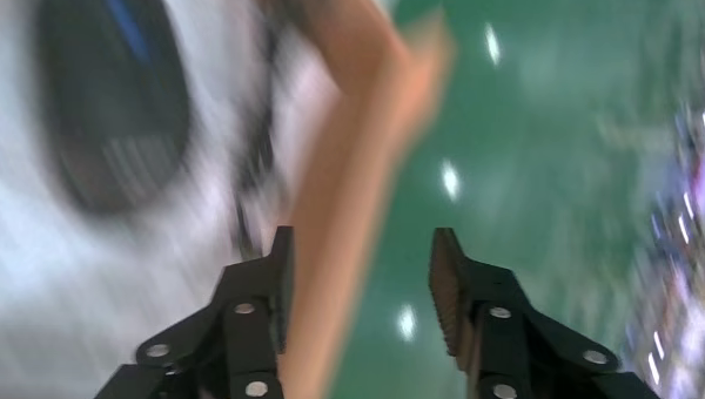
Looking at this photo, what's the depth of the surface at (99, 5) in m? Leave out the unit. -> 0.196
how far away is the surface at (463, 309) from the camera in this shot
Give it in m. Leave out the unit. -> 0.123
Next: the surface at (313, 269) or the surface at (89, 122), which is closer to the camera? -> surface at (89, 122)
What's the straight distance from the surface at (267, 292) over to the surface at (89, 122) in m? Leave out the unit. -> 0.125
If you measured straight from the surface at (463, 309) to the surface at (197, 11) with a ruler, what would you get in m? Leave out the unit. -> 0.179
